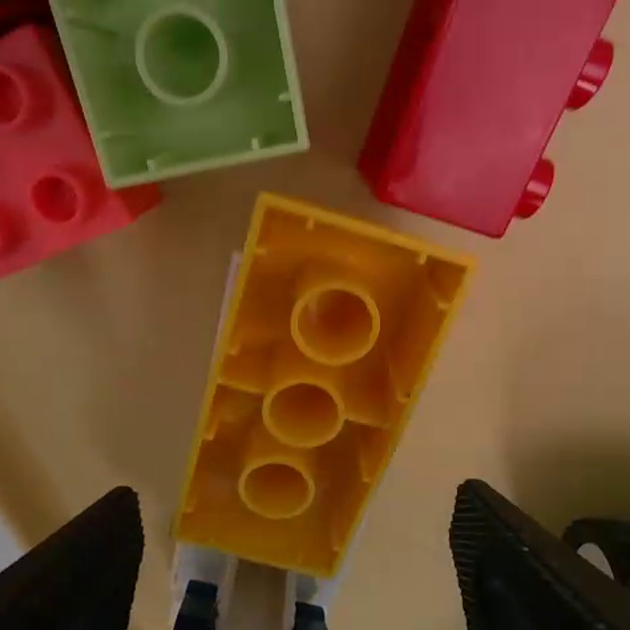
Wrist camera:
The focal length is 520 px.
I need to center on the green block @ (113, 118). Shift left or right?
left
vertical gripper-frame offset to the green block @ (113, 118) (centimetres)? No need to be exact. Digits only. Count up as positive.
7
